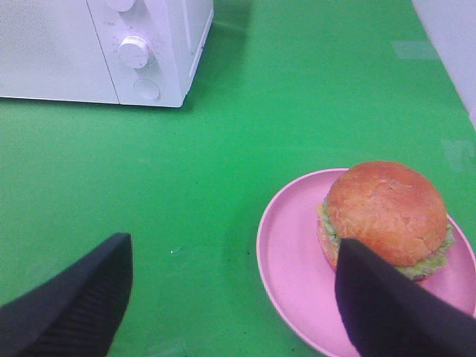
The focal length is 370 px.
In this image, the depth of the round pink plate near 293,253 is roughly 37.7 cm.
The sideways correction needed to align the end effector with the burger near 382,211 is 11.2 cm right.
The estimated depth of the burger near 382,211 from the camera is 28.3 cm.
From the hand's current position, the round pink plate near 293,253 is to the right.
